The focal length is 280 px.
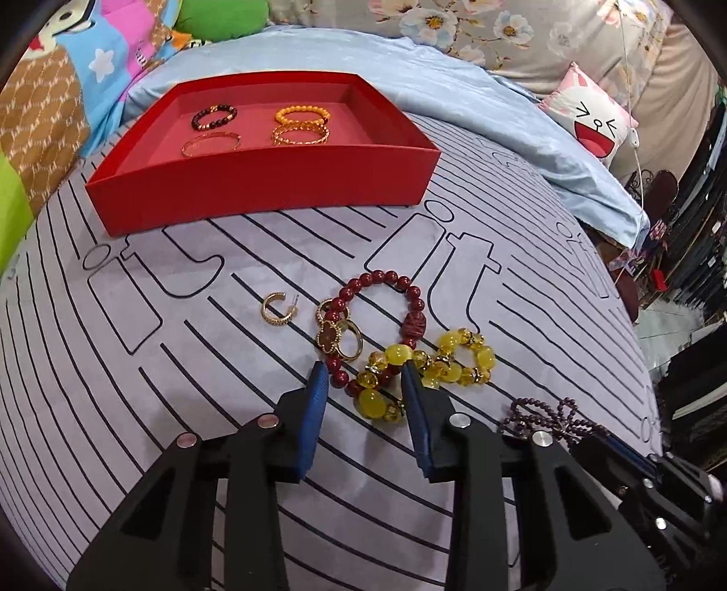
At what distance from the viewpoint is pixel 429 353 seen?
0.471 feet

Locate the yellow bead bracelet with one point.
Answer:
(423, 368)

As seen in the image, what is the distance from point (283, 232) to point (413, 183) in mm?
96

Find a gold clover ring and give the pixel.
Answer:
(339, 338)

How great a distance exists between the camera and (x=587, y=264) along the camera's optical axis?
23.1cm

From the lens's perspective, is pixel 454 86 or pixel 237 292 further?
pixel 454 86

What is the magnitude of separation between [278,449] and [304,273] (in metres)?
0.103

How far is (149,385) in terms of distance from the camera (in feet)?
0.335

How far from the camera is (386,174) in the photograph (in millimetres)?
173

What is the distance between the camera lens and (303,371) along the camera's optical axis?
12.6cm

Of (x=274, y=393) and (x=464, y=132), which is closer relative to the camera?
(x=274, y=393)

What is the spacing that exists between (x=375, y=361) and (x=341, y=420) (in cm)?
3.3

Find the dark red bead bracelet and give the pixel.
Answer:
(391, 290)

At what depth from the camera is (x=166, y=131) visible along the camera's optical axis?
0.216 meters

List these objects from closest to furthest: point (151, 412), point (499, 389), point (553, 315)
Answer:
point (151, 412) → point (499, 389) → point (553, 315)

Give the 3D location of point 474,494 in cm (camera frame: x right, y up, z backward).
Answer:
(2.5, -4.5, -4.8)

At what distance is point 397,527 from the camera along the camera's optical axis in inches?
3.65

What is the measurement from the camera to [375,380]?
12.7cm

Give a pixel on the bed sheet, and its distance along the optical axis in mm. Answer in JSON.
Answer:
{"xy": [182, 387], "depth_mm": 107}

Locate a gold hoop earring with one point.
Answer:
[278,308]

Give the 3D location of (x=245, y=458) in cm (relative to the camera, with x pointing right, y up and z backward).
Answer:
(-3.1, -4.3, -6.0)

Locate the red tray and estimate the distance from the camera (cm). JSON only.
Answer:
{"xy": [255, 199], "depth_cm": 16.2}

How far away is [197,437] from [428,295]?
0.457 ft
